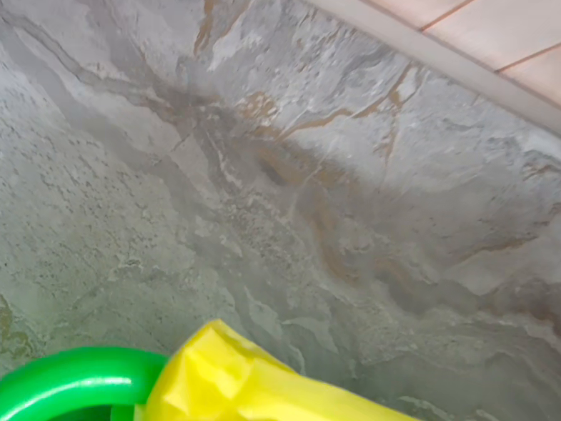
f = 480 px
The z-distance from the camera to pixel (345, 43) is 12.3 in.
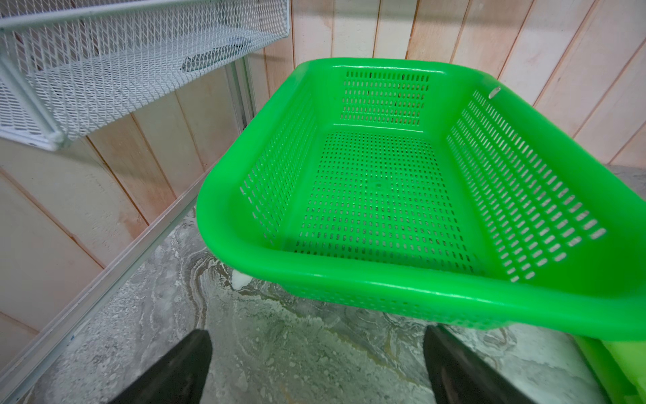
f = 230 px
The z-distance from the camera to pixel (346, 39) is 14.0 in.
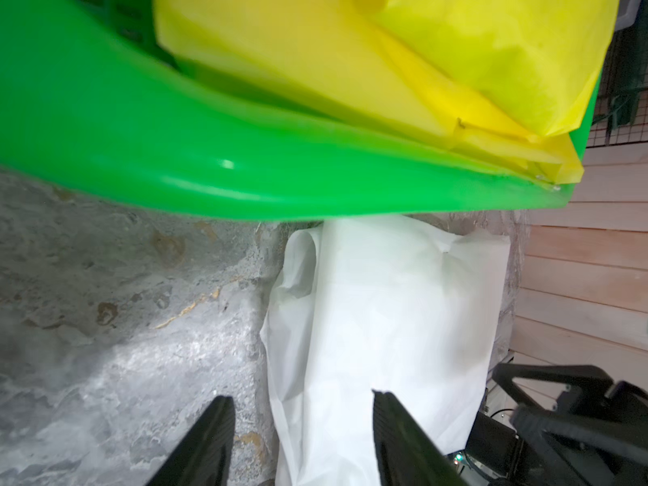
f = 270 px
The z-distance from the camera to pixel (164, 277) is 4.6 in.
